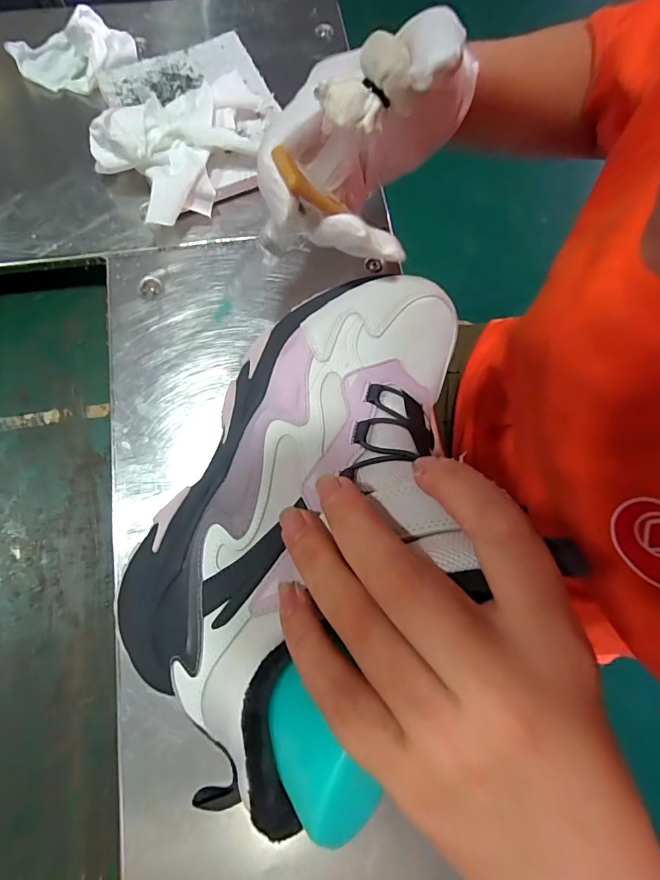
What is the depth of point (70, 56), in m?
0.392
